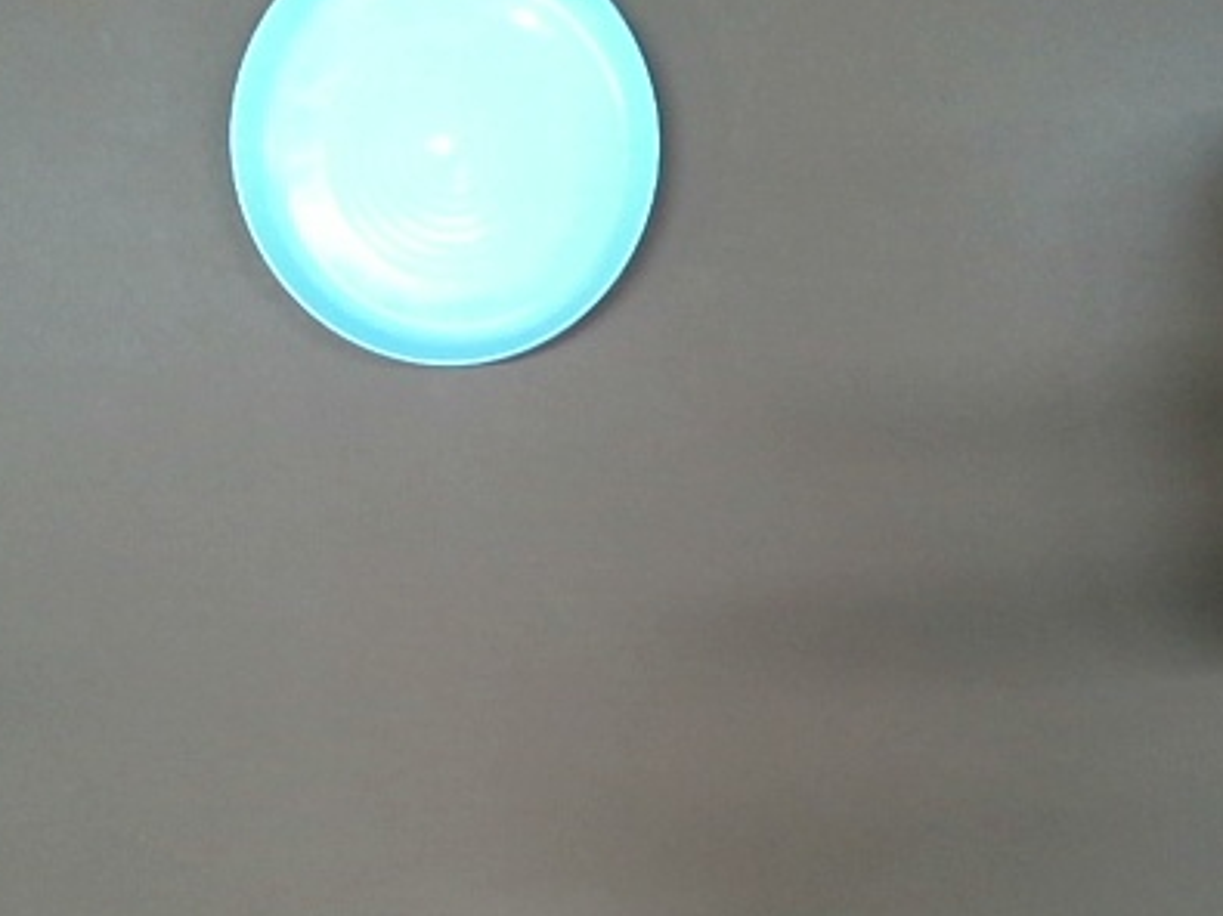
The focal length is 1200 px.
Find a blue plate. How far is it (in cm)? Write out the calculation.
Pixel: (444, 100)
Endpoints: (230, 140), (657, 140)
Size in pixels = 657 - 230 = 427 px
Actual size ≈ 18.6 cm
Depth = focal length * actual size / size in pixels = 1200 * 18.6 / 427 = 52.3 cm
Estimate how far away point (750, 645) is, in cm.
57.6
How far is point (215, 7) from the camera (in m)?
0.52
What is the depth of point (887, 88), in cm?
52.4
